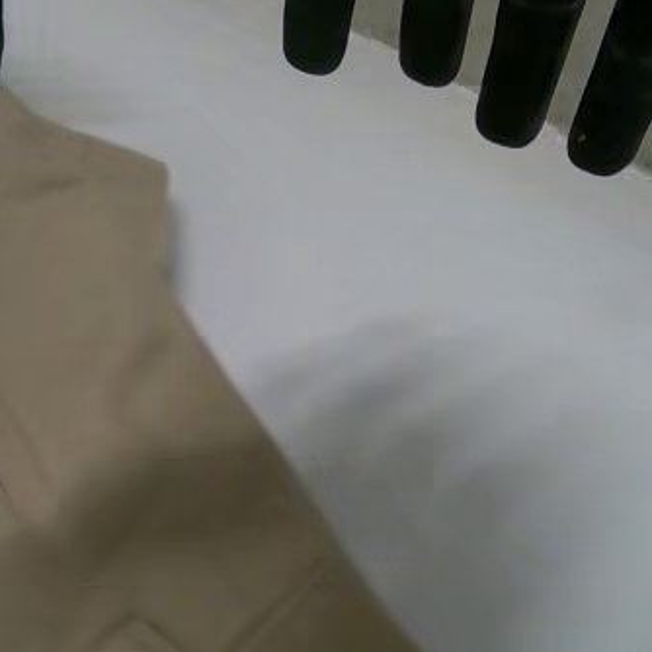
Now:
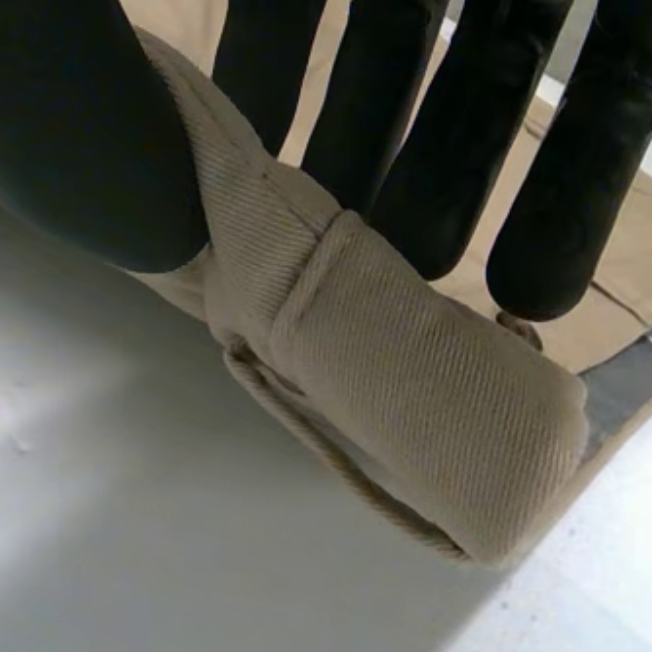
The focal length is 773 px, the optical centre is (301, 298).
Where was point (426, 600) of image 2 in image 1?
out of view
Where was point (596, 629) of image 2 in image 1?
out of view
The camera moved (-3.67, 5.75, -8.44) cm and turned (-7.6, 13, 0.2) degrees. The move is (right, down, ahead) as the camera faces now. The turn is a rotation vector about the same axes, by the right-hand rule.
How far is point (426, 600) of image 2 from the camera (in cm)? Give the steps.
Same point in image 1: out of view, so can't triangulate
Estimated depth ≈ 17.6 cm
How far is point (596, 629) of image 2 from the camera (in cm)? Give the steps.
Same point in image 1: out of view, so can't triangulate
Estimated depth ≈ 18.5 cm
